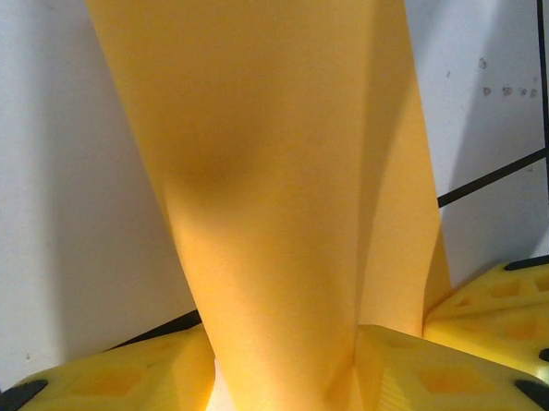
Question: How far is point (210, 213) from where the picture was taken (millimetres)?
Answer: 81 mm.

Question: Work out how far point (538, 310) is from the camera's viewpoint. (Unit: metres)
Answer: 0.106 m.

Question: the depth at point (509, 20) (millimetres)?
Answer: 132 mm.

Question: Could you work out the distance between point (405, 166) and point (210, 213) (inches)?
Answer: 2.5 in.

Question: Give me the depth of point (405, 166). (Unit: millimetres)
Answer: 112 mm.

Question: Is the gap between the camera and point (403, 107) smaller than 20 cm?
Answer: Yes.

